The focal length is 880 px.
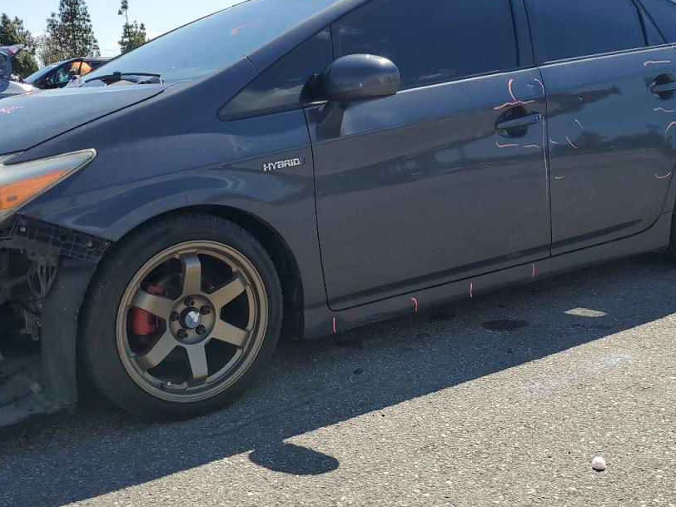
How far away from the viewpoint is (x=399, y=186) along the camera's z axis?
355cm

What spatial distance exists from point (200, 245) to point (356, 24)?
3.85ft

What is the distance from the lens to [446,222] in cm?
370

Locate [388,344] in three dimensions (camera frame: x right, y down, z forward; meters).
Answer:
(0.23, 0.41, 3.95)

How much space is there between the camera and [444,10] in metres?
3.87

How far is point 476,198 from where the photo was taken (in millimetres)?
3774

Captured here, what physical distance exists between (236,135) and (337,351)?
116cm

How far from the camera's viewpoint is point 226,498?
264cm

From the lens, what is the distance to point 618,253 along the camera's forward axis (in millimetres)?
4435

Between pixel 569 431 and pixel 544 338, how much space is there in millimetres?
981

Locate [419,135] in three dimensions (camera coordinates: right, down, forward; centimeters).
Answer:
(33, -49, 360)

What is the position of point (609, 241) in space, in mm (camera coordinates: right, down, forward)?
(1354, -63, 4383)

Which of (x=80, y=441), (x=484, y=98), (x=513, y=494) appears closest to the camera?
(x=513, y=494)

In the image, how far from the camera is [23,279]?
304 cm

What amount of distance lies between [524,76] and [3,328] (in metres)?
2.45

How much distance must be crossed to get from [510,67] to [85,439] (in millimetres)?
2413

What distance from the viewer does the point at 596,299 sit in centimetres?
450

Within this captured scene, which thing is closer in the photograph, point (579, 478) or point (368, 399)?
point (579, 478)

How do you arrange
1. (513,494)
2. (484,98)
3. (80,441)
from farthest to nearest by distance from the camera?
(484,98) > (80,441) > (513,494)

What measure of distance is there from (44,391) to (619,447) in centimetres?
193

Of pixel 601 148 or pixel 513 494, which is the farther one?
pixel 601 148

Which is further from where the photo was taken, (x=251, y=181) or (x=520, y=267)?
(x=520, y=267)

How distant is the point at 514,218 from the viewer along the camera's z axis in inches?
155
